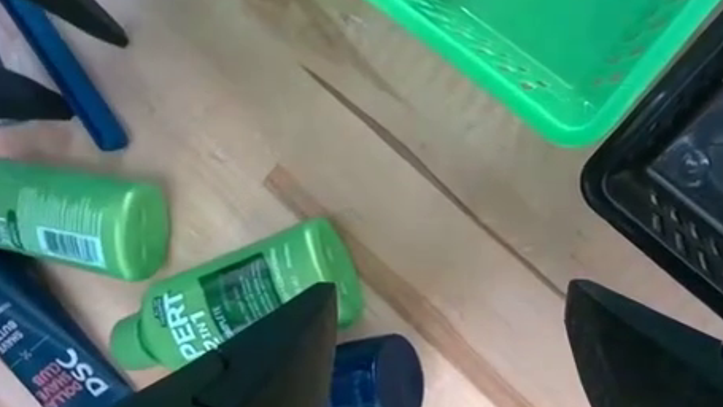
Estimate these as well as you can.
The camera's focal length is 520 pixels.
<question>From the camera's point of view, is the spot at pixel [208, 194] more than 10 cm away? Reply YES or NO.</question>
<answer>YES</answer>
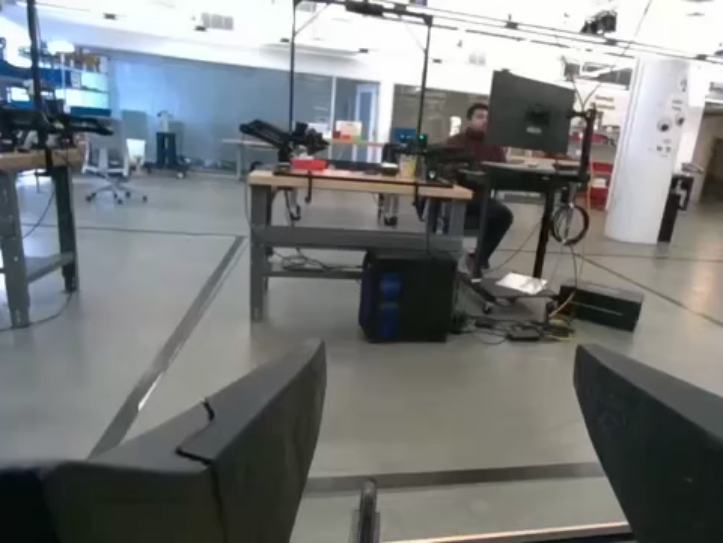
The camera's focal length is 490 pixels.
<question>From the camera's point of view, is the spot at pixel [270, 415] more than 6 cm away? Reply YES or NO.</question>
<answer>YES</answer>
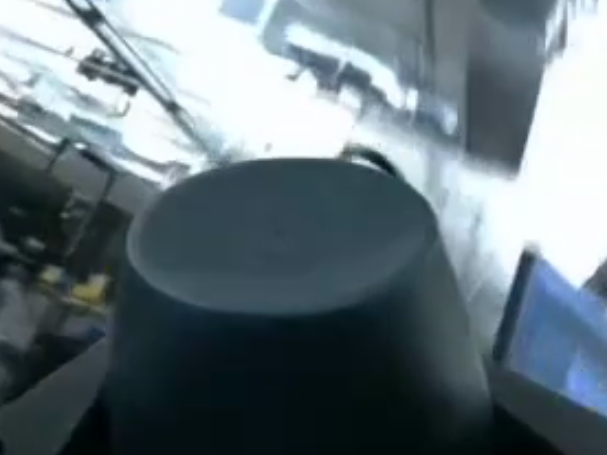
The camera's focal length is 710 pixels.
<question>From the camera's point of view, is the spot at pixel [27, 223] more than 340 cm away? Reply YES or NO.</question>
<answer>YES</answer>
